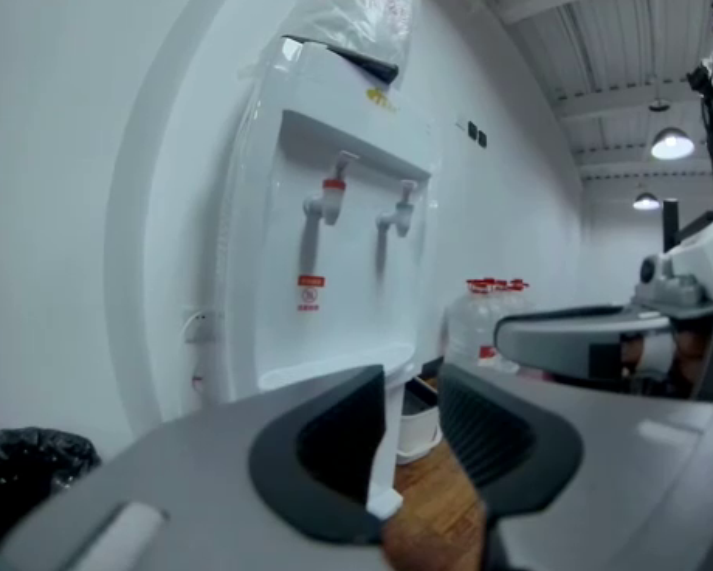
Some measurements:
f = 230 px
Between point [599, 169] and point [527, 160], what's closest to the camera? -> Point [527, 160].
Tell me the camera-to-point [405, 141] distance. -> 279 millimeters.
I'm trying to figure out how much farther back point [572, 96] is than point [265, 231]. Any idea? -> 1192 millimeters.
